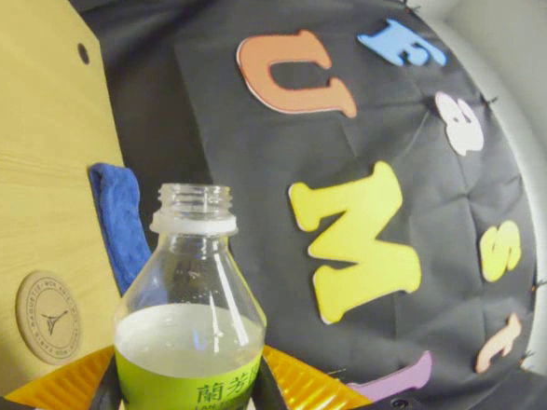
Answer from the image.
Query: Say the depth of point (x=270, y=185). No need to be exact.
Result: The camera is 68 centimeters from point (x=270, y=185).
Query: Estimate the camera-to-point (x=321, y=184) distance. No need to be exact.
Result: 72 centimeters, roughly.
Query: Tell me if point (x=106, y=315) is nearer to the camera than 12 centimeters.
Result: Nope.
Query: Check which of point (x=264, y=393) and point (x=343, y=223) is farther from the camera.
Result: Point (x=343, y=223), it's more distant.
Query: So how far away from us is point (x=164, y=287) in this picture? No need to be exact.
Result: The camera is 10 centimeters from point (x=164, y=287).
